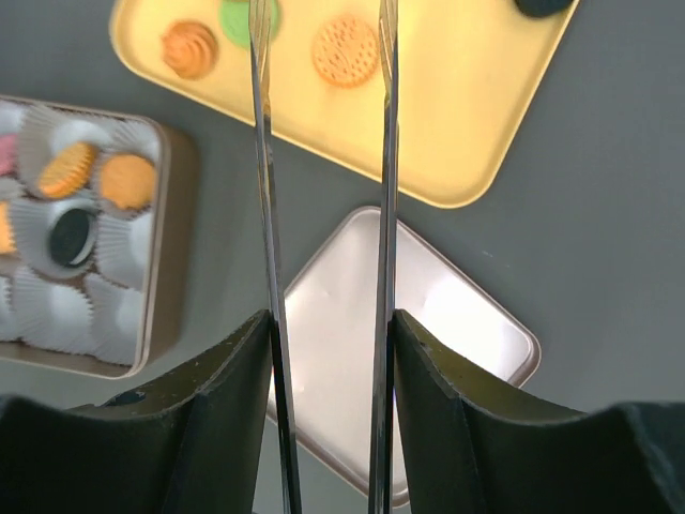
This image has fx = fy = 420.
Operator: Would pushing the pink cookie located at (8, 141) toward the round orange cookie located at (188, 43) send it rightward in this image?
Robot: Yes
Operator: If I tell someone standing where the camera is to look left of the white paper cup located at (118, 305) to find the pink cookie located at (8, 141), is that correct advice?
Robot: Yes
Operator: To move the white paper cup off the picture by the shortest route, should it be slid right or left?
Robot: Left
